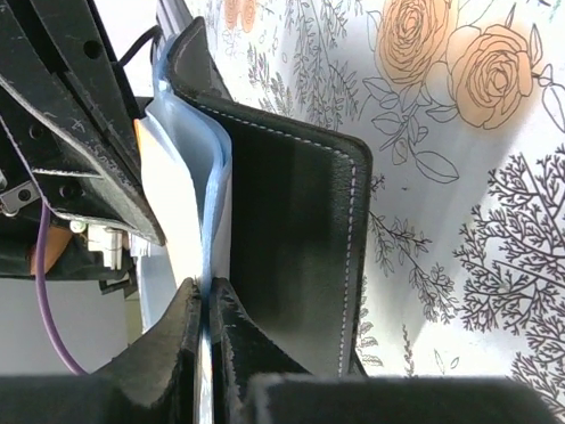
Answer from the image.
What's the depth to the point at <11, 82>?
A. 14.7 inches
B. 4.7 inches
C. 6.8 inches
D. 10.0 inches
C
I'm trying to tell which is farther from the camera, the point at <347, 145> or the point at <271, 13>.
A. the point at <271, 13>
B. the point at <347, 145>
A
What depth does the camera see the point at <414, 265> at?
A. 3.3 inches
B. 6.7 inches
B
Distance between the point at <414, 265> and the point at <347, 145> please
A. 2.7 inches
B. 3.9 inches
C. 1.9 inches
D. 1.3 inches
A
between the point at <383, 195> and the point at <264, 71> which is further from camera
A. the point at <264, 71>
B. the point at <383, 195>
A
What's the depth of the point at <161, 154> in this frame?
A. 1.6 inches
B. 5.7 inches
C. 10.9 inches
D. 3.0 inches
B
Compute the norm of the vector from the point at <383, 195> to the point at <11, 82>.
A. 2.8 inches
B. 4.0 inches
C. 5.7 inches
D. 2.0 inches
C
